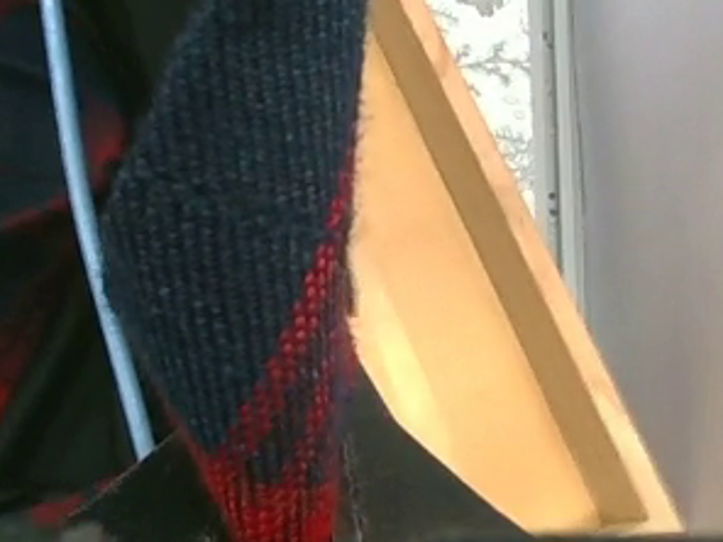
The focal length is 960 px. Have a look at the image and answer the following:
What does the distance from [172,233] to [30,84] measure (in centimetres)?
20.0

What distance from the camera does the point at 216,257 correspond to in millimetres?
80

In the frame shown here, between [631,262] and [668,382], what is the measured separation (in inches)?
3.32

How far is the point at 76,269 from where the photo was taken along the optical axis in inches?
9.32

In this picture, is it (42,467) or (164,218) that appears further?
(42,467)

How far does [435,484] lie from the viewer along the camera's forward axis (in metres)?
0.090

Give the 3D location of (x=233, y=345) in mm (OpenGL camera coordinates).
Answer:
(-11, -6, -80)

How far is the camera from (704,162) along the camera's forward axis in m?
0.524

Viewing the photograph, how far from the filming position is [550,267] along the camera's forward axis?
0.536 meters

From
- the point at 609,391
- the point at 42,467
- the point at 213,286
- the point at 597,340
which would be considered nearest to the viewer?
the point at 213,286

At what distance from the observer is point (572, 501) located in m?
0.545

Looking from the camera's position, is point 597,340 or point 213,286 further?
point 597,340

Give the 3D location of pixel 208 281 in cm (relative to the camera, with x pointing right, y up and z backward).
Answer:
(-1.3, -0.1, -8.0)

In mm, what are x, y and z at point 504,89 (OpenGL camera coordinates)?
(92, 118, -626)

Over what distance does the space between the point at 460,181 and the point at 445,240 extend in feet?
0.118

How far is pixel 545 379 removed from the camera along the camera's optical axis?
0.555 m

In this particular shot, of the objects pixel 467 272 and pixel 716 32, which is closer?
pixel 716 32

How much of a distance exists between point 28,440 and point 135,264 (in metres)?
0.175

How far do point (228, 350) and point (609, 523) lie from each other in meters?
0.504

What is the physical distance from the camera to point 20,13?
235 millimetres

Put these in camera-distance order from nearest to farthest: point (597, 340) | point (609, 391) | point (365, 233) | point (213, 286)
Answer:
point (213, 286) → point (609, 391) → point (365, 233) → point (597, 340)

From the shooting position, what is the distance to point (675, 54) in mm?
564
